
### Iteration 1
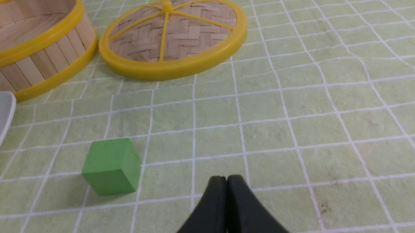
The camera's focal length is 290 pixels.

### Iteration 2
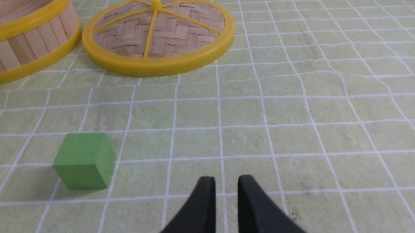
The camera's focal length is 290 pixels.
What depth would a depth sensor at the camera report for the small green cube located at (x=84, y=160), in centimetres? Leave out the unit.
23.1

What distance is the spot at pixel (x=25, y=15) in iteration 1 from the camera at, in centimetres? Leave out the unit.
51.7

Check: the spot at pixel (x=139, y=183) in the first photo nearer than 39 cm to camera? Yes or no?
yes

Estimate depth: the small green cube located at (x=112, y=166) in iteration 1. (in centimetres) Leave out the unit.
23.8

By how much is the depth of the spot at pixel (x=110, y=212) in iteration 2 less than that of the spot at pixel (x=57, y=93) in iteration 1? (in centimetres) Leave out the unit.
15.2

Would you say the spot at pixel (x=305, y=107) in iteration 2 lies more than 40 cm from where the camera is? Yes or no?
no

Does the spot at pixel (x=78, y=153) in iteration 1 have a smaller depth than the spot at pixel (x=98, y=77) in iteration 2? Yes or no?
yes

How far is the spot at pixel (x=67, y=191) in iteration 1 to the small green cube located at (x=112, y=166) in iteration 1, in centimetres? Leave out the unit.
6.7

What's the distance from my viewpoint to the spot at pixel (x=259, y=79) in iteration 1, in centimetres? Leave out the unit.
33.9

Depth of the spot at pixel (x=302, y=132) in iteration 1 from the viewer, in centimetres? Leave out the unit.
28.2

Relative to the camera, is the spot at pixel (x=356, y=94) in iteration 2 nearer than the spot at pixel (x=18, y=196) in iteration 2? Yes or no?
no

